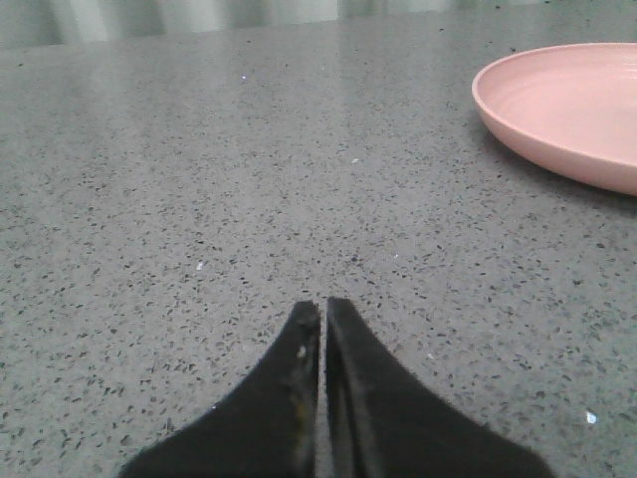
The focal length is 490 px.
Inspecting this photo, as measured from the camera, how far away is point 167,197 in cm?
27.7

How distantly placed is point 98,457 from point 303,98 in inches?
12.11

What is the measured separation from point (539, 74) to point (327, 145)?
163 millimetres

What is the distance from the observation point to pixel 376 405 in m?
0.069

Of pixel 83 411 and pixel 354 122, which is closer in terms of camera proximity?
pixel 83 411

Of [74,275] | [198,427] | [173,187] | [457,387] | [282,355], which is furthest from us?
[173,187]

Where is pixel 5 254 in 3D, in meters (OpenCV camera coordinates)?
(-0.153, 0.017, 0.242)

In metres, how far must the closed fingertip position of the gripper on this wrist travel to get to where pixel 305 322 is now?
0.022

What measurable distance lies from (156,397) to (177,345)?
23 mm

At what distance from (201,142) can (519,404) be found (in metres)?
0.257

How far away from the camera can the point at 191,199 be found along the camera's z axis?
273mm

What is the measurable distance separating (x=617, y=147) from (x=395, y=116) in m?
0.139

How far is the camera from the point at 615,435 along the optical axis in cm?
14.3

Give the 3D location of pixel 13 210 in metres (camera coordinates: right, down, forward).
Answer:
(-0.171, -0.005, 0.277)

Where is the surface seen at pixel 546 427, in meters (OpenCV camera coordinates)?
(0.067, 0.062, 0.147)

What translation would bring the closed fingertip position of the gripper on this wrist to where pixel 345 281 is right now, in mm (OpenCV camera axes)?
(12, -7, 90)

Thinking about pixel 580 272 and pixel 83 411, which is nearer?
pixel 83 411

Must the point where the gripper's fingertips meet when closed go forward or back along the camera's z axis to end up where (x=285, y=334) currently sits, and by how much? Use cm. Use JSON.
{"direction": "back", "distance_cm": 2.2}

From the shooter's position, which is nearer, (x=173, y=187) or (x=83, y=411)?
(x=83, y=411)

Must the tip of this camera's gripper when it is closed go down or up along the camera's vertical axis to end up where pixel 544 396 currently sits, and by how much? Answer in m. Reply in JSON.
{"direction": "down", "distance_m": 0.022}

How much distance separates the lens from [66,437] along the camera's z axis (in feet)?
0.510

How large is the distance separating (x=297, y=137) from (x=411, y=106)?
9.5 centimetres

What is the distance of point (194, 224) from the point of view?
251mm

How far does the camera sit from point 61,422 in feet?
0.525

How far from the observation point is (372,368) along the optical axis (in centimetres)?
8.0

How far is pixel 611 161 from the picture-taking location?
215 mm

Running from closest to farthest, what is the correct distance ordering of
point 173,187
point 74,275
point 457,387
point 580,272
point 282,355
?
1. point 282,355
2. point 457,387
3. point 580,272
4. point 74,275
5. point 173,187
